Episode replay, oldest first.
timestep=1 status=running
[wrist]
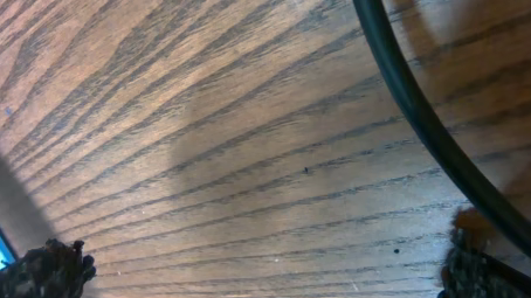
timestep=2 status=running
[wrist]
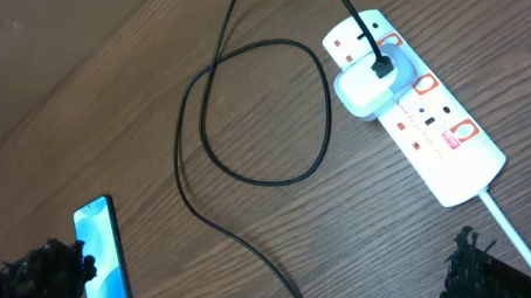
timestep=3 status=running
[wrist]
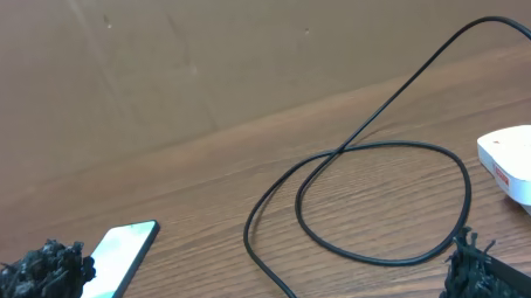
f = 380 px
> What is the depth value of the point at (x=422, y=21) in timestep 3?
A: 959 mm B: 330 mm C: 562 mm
C
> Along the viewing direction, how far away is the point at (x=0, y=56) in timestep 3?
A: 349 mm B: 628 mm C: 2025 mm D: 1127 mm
B
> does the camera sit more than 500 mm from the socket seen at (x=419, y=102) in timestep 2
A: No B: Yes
A
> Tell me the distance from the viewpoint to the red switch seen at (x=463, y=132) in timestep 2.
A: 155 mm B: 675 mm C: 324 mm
C
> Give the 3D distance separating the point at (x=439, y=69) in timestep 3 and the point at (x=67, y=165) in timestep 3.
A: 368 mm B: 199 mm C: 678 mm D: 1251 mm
C
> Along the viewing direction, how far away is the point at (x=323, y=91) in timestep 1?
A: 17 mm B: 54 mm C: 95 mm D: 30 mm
C
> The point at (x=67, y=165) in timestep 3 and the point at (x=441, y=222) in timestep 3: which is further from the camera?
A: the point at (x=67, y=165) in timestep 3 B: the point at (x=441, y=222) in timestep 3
A
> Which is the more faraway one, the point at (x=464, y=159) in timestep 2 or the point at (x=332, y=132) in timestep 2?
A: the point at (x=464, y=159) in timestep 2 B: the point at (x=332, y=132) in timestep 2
B
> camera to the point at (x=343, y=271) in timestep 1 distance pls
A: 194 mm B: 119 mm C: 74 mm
B
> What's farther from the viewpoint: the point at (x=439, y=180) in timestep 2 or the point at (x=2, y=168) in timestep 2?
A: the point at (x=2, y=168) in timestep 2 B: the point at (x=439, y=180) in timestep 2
A
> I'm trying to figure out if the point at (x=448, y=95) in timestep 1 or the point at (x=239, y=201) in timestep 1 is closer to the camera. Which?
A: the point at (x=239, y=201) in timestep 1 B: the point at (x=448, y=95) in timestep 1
B
